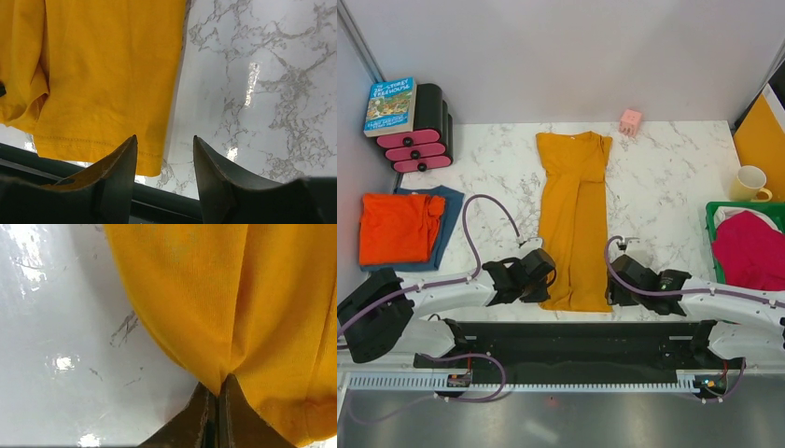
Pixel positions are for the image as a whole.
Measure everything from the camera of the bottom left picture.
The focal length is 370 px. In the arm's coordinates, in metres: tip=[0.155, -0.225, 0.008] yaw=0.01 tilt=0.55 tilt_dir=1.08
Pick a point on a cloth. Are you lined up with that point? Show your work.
Cloth: pixel (291, 253)
Spot straight below the gripper: (217, 382)
Gap right in the image ≈ 0.026 m
Gap up in the image ≈ 0.053 m
Image right, in the arm's axes = (cos(yaw), sin(yaw)) = (cos(0.01), sin(0.01)) = (1.000, 0.010)
Image up, in the arm's axes = (-sin(yaw), cos(yaw)) = (-0.010, 1.000)
Move = gap right × image right + gap up × image up = 0.026 × (1.000, 0.010) + 0.053 × (-0.010, 1.000) = (0.025, 0.053) m
New position = tip + move = (0.155, -0.225) + (0.025, 0.053) = (0.180, -0.172) m
Distance to move = √(0.025² + 0.053²) = 0.059 m
Lined up (within 0.02 m)? 0.059 ≥ 0.02, so no
